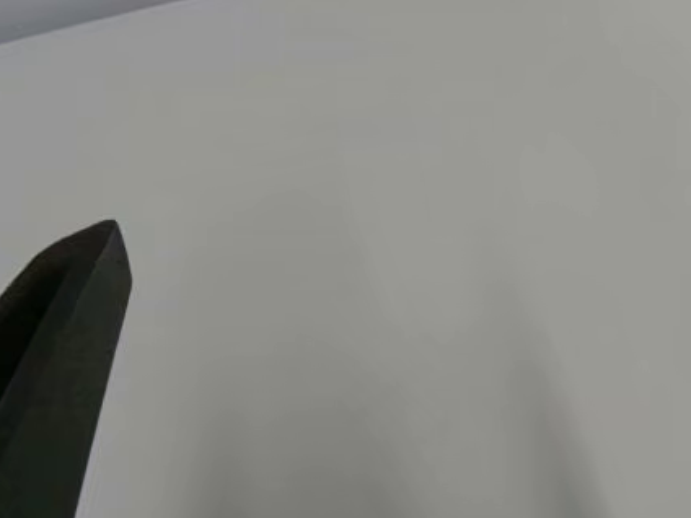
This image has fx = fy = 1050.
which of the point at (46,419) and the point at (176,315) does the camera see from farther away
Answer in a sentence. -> The point at (176,315), it's more distant.
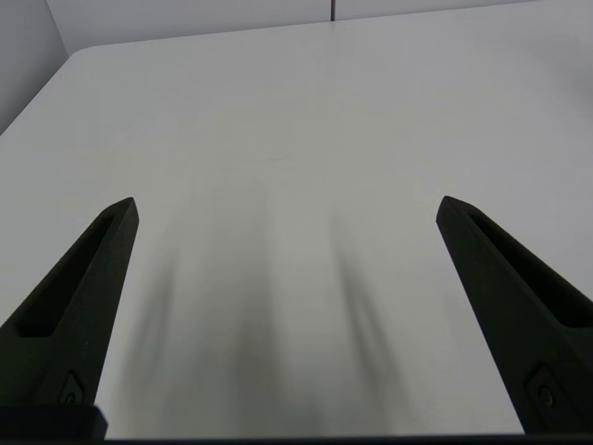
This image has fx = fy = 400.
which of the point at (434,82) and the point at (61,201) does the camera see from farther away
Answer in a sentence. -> The point at (434,82), it's more distant.
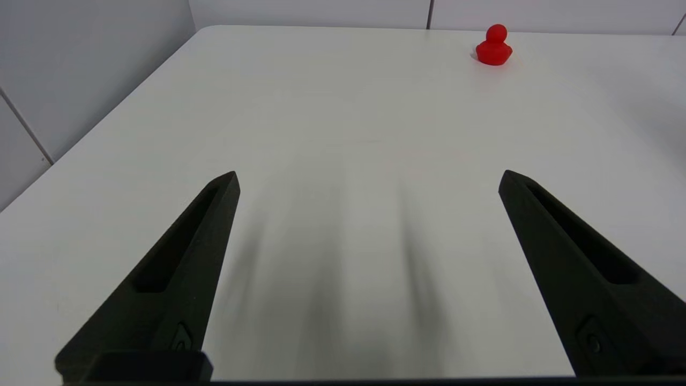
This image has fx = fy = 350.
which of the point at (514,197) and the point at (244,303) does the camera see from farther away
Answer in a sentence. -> The point at (244,303), it's more distant.
